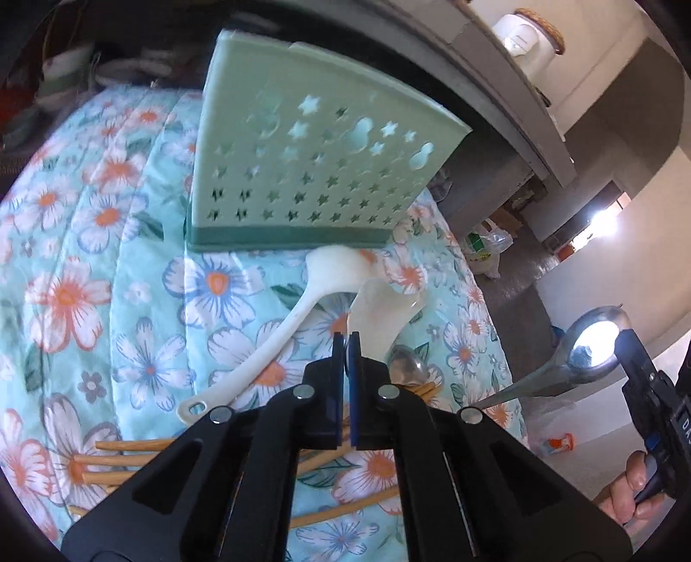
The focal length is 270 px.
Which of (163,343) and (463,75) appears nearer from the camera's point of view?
(163,343)

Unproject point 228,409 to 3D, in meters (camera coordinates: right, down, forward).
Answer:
(-0.035, 0.040, 0.066)

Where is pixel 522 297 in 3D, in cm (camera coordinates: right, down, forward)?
(144.4, 18.3, 183.7)

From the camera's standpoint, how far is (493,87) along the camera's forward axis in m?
0.284

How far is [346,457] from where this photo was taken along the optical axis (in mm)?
135

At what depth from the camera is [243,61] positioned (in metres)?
0.080

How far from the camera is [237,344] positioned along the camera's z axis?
5.50 inches

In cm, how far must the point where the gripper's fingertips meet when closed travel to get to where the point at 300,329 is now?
4.2

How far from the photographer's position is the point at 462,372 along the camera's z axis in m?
0.229

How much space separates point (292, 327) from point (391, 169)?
0.418 ft

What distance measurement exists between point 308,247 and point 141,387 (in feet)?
0.502

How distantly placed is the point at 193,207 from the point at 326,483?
0.184 metres

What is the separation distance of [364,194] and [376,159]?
0.105 ft

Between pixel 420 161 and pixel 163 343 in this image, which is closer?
pixel 163 343

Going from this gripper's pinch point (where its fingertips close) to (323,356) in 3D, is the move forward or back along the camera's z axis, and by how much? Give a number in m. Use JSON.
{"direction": "forward", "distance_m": 0.030}

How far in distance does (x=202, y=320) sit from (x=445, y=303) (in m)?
0.237

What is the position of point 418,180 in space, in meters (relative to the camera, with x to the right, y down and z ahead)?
(0.058, -0.077, 0.200)

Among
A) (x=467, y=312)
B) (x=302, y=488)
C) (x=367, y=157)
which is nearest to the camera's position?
(x=302, y=488)

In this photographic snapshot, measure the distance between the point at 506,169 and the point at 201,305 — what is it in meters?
0.674

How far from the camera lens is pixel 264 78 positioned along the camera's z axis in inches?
3.62

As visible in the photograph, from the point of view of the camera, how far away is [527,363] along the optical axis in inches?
53.16

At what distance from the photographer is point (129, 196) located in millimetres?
147

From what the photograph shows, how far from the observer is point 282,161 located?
0.139 meters

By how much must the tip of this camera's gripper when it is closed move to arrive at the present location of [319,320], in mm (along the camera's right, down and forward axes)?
(-18, -5, 41)

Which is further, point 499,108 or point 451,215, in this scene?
point 451,215

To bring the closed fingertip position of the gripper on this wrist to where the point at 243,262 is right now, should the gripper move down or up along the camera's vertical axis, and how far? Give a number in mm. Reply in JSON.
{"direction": "up", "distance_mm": 43}

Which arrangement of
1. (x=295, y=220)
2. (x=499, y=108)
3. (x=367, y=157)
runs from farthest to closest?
(x=499, y=108) > (x=295, y=220) > (x=367, y=157)
